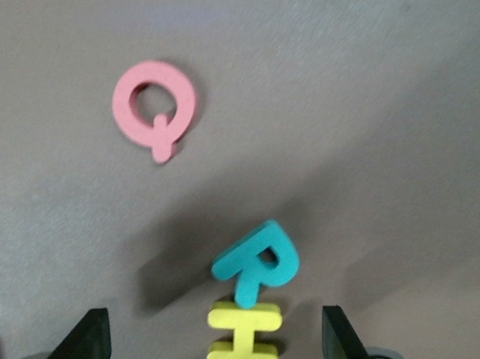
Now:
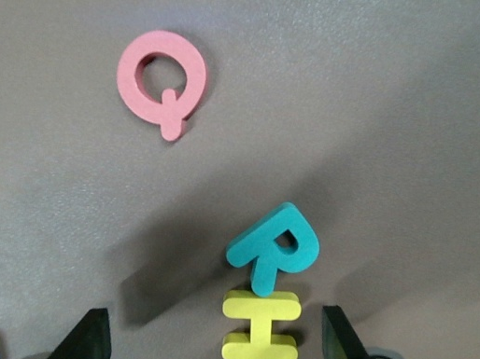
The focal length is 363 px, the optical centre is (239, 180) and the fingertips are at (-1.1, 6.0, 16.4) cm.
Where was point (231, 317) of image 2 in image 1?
[215, 327]
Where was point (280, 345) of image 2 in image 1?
[262, 354]
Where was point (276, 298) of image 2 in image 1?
[258, 310]
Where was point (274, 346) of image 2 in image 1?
[255, 355]
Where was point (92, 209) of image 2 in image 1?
[87, 223]
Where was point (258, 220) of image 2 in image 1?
[242, 237]
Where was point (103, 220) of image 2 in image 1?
[97, 234]
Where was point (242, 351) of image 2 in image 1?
out of view
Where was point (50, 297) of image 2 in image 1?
[46, 306]
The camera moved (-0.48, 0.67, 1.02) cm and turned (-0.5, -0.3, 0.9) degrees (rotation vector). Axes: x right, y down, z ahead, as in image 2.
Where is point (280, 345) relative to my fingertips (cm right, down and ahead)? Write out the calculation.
Match in image 1: (262, 354)
Lens distortion: small
Without the rotation = (262, 354) rotated by (0.5, 0.3, -0.9) degrees = (267, 350)
Shift in x = 267 - 280 = -13 px
Pixels from centre = 267 - 239 = 28 px
Depth = (focal length * move right - pixels from centre * move ahead) / shift = (363 * (-0.48) - 28 * 1.02) / (-13) = (-174.24 - 28.56) / (-13) = -202.8 / (-13) = 15.6 cm
Right of the camera = (x - centre x) * depth / focal length = (280 - 239) * 15.6 / 363 = 1.8 cm
Down from the camera = (y - centre y) * depth / focal length = (345 - 180) * 15.6 / 363 = 7.1 cm
Offset = (right, down, depth) - fingertips = (1.8, 7.1, 15.6) - (-1.1, 6.0, 16.4) = (2.9, 1.1, -0.8) cm
Between the fingers? maybe
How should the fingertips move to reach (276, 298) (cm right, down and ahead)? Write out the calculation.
Match in image 1: (258, 310)
Lens distortion: small
Without the rotation = (258, 310) rotated by (0.5, 0.3, -0.9) degrees = (262, 306)
Shift in x = 262 - 276 = -14 px
Pixels from centre = 262 - 239 = 23 px
Depth = (focal length * move right - pixels from centre * move ahead) / shift = (363 * (-0.48) - 23 * 1.02) / (-14) = (-174.24 - 23.46) / (-14) = -197.7 / (-14) = 14.1 cm
Right of the camera = (x - centre x) * depth / focal length = (276 - 239) * 14.1 / 363 = 1.4 cm
Down from the camera = (y - centre y) * depth / focal length = (298 - 180) * 14.1 / 363 = 4.6 cm
Offset = (right, down, depth) - fingertips = (1.4, 4.6, 14.1) - (-1.1, 6.0, 16.4) = (2.5, -1.4, -2.3) cm
Between the fingers? maybe
